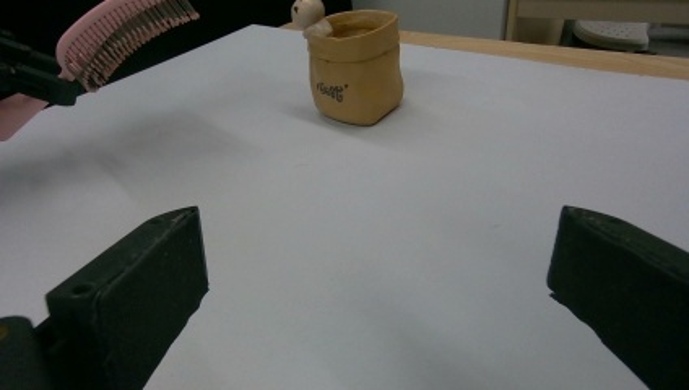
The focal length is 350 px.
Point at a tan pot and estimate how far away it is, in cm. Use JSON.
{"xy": [355, 75], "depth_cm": 27.9}
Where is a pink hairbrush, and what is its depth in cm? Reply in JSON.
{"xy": [122, 23], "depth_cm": 27.8}
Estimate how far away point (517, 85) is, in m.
0.321
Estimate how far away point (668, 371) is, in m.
0.065
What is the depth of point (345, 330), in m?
0.170
